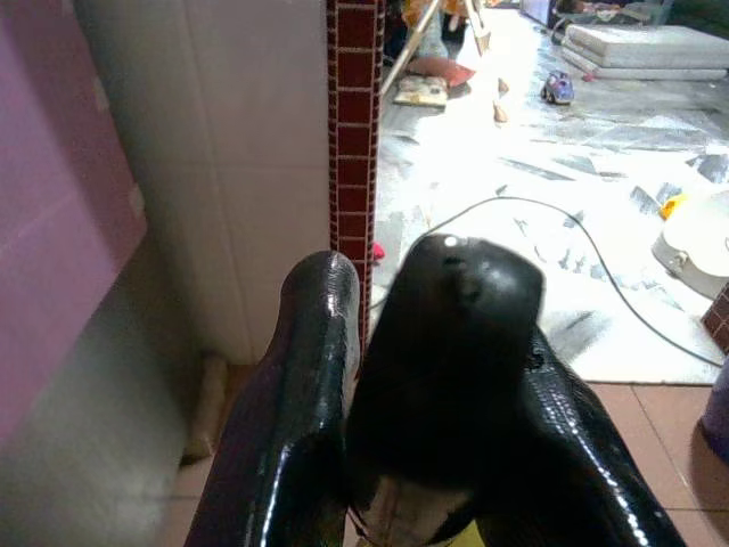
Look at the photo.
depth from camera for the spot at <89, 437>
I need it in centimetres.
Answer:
Around 53.4 centimetres
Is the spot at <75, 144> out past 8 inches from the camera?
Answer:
Yes
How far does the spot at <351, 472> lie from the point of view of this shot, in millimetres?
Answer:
Around 64 millimetres
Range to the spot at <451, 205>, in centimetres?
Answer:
Around 157.8 centimetres
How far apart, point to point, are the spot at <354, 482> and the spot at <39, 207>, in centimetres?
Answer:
Around 49.3 centimetres
